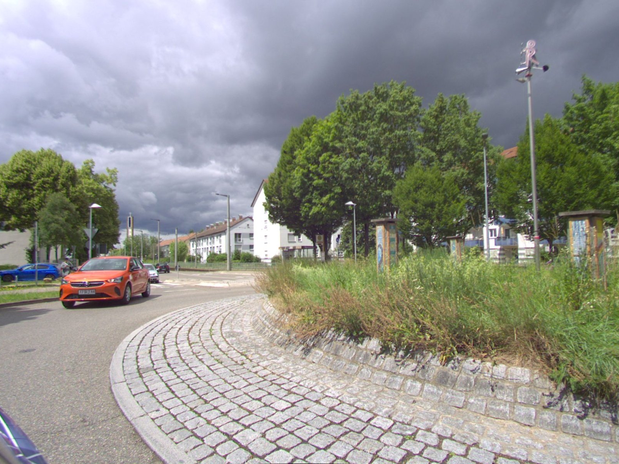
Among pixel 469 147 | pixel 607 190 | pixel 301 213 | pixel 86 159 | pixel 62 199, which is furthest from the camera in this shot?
pixel 86 159

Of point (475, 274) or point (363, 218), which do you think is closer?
point (475, 274)

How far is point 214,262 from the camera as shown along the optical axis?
76.2 m

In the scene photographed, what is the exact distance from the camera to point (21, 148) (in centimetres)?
4220

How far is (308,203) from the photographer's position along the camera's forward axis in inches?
1213

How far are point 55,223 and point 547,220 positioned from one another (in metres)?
40.5

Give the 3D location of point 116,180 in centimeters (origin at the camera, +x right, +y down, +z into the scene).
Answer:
(-3102, -802, 6194)

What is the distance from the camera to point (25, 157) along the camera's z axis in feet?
134

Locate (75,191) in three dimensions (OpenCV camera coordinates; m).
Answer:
(-25.97, -4.34, 42.73)

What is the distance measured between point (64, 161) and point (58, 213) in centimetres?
785

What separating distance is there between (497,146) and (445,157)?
19.6 ft

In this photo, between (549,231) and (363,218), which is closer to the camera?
(549,231)

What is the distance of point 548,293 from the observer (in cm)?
454

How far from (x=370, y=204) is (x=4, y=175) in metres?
37.0

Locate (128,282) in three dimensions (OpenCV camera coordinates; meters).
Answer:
(-5.35, 1.46, 11.39)

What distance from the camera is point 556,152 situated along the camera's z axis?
19939 mm

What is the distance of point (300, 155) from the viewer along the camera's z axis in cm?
3296

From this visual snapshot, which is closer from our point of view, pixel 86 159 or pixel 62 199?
pixel 62 199

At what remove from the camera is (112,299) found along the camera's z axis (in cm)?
1156

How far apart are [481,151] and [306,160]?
42.5 ft

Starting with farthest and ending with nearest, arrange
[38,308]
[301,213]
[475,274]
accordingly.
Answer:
[301,213] > [38,308] > [475,274]

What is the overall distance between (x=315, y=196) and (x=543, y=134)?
15729 millimetres

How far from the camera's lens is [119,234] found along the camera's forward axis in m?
60.2
